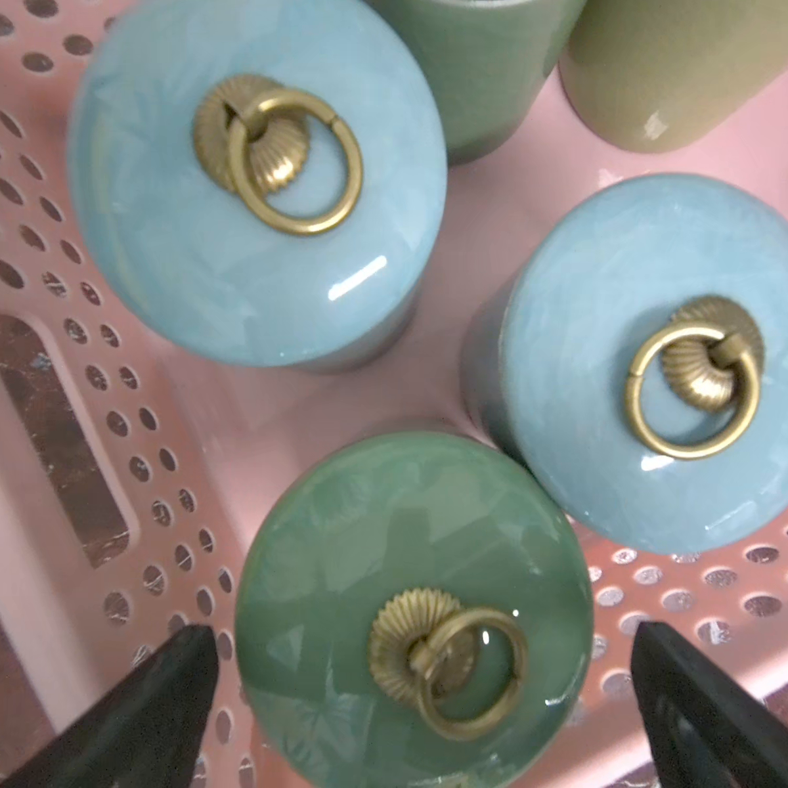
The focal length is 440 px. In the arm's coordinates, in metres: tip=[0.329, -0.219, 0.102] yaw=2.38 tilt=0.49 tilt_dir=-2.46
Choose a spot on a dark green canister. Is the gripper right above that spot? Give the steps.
Dark green canister: pixel (407, 545)
Going straight down, the gripper lands at: (423, 641)
Offset right in the image ≈ -0.004 m
Offset up in the image ≈ 0.021 m
Image right, in the arm's axes = (cos(yaw), sin(yaw)) = (cos(2.38), sin(2.38)) = (-0.724, 0.690)
Image up, in the arm's axes = (-sin(yaw), cos(yaw)) = (-0.690, -0.724)
Move = offset right * image right + offset up * image up = -0.004 * (-0.724, 0.690) + 0.021 * (-0.690, -0.724) = (-0.012, -0.018) m
Goal = tip + move = (0.329, -0.219) + (-0.012, -0.018) = (0.317, -0.237) m
Length of the move = sqrt((-0.012)^2 + (-0.018)^2) = 0.022 m
Lined up (within 0.02 m)? 0.022 >= 0.02, so no
